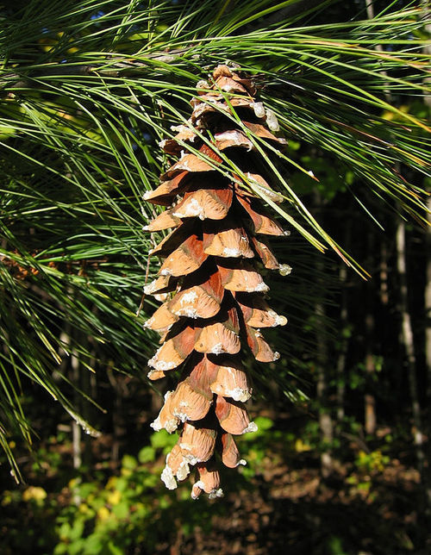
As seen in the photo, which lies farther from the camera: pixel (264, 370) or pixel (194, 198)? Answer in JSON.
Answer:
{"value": "pixel (264, 370)"}
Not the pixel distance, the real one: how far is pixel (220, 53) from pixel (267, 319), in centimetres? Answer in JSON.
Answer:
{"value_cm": 9}
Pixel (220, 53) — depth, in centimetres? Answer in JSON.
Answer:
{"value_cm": 25}
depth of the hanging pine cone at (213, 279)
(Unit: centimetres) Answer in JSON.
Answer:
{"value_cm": 24}
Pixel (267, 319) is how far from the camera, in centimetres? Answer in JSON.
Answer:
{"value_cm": 24}
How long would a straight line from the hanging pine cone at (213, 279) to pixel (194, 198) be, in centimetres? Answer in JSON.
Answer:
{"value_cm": 3}
